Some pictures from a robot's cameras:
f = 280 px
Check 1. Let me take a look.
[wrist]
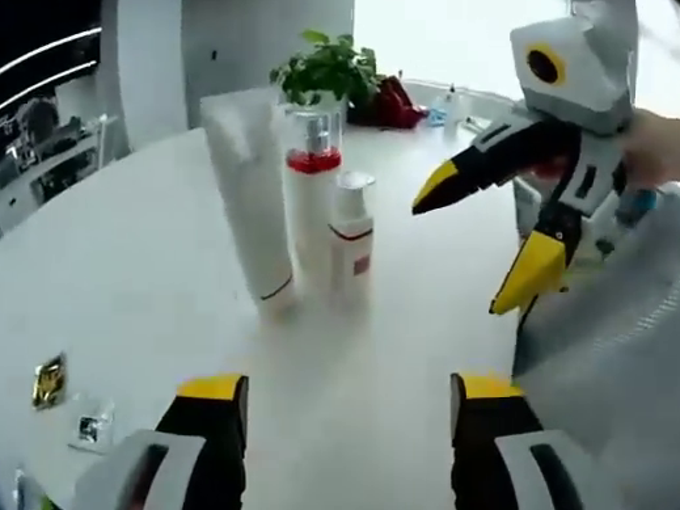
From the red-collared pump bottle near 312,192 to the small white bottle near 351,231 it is 4.8 centimetres.
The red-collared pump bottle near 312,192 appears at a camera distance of 21.6 centimetres.
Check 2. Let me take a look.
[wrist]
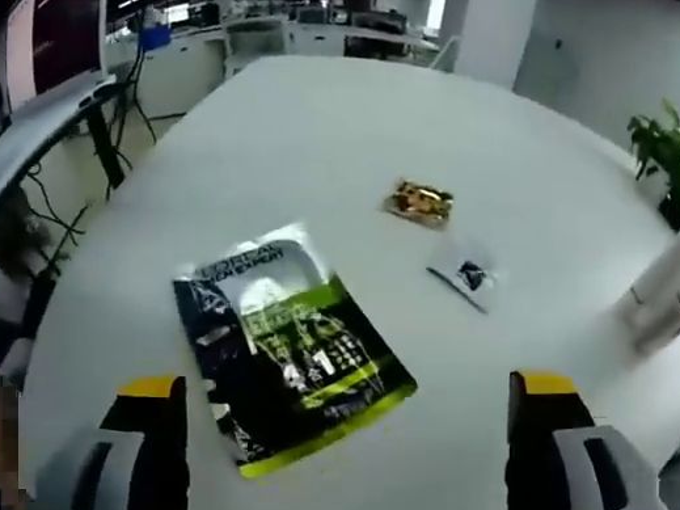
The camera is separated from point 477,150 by 37.3 centimetres.
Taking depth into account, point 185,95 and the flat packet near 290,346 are 259.8 centimetres apart.
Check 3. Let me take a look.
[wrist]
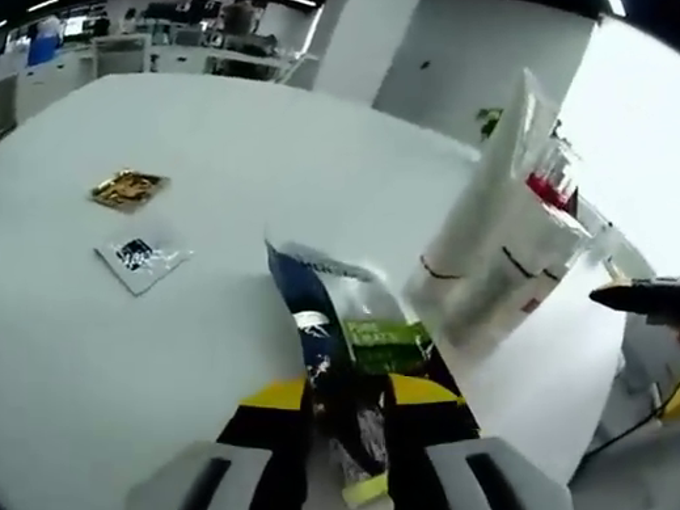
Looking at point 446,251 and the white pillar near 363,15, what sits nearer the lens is point 446,251.
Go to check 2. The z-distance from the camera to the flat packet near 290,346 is 16.5 centimetres.
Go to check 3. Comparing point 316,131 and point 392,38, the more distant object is point 392,38.
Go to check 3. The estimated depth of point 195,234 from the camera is 19.3 centimetres.
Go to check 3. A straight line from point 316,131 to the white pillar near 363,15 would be 255.1 centimetres long.
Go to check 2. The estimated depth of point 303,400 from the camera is 14.4 centimetres.
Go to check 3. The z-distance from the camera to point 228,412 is 11.1 centimetres.
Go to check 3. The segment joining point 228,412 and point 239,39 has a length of 364.2 centimetres.
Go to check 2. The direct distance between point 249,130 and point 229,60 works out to 171.9 centimetres.
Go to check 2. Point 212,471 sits 11.0 centimetres from the camera.
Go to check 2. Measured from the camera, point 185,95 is 186.0 centimetres away.
